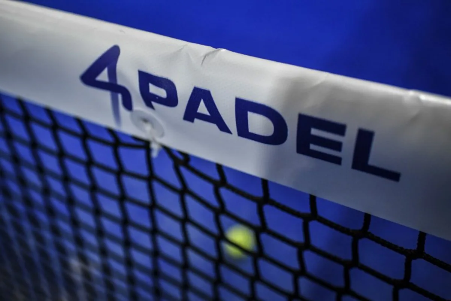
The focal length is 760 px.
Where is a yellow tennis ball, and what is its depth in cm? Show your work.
Position in the image: (239, 240)
Edges: (232, 257), (245, 227)
Size in the image = √((245 - 232)² + (257 - 227)²) = 33 px
Actual size ≈ 6.5 cm
Depth = focal length · actual size / size in the image = 760 · 6.5 / 33 = 149.7 cm
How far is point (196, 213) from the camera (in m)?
1.541
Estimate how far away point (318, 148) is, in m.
0.804
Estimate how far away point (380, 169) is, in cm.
78.6
